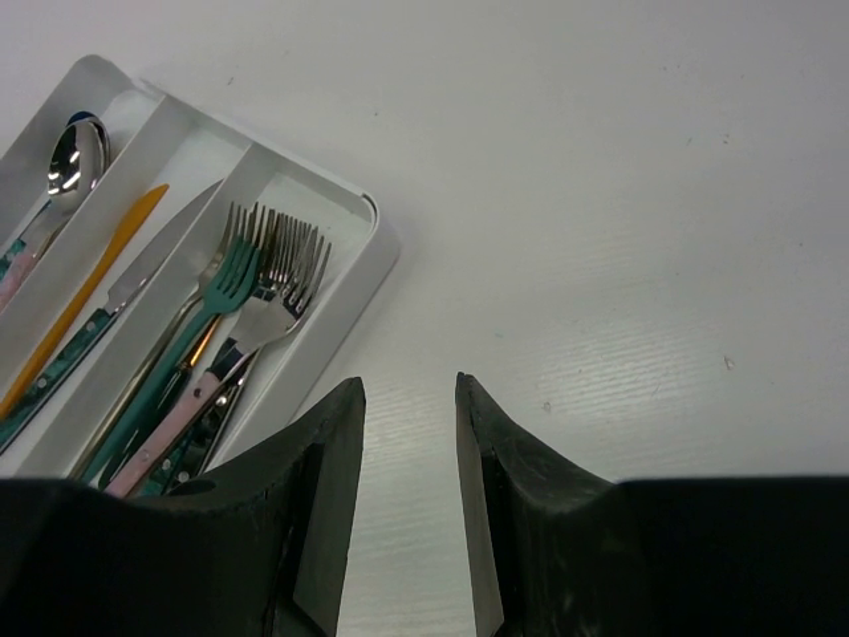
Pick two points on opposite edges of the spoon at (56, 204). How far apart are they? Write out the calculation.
Actual size ~ 12.9 cm
Opposite edges: (7, 304), (96, 126)
Apparent size = sqrt((96 - 7)**2 + (304 - 126)**2) = 199 px
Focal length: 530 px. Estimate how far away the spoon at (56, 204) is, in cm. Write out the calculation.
Depth = focal length * actual size / apparent size = 530 * 12.9 / 199 = 34.4 cm
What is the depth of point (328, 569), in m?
0.096
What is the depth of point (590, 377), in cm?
27.0
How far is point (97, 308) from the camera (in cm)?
34.0
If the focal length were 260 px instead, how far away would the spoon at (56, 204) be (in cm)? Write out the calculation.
Depth = focal length * actual size / apparent size = 260 * 12.9 / 199 = 16.9 cm
